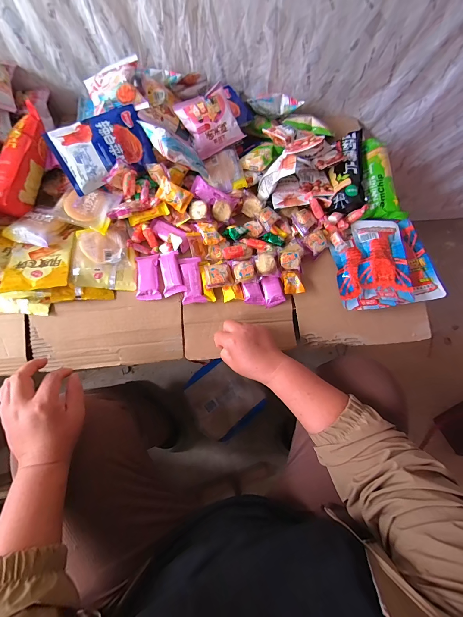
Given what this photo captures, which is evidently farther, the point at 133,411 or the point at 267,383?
the point at 133,411

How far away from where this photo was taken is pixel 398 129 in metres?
0.75

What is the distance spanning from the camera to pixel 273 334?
537 millimetres

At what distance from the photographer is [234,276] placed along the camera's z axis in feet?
1.70

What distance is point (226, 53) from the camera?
1.884 feet

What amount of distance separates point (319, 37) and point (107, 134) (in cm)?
47.6

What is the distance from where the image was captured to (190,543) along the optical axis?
357 mm

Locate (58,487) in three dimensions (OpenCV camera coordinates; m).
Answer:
(-0.220, 0.228, 0.341)

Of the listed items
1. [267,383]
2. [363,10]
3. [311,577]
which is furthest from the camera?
[363,10]

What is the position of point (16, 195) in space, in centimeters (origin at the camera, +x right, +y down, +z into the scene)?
(-39.6, -20.9, 48.9)

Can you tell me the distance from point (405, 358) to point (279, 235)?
2.832ft

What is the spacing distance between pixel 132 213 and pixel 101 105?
226 mm

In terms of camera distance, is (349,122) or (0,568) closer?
(0,568)

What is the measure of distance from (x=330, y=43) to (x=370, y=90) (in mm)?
169

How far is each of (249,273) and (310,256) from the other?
150 mm

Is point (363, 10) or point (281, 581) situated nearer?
point (281, 581)

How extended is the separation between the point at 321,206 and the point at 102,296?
1.628ft

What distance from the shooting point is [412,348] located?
104.3 cm

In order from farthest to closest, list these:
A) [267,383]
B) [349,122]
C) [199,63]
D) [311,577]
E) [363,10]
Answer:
1. [349,122]
2. [199,63]
3. [363,10]
4. [267,383]
5. [311,577]

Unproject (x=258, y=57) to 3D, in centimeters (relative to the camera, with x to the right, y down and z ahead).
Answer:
(5.9, -55.0, 58.0)

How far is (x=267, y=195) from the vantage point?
58.7cm

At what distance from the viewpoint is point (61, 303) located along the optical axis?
1.620 ft

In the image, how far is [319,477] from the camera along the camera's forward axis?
433mm
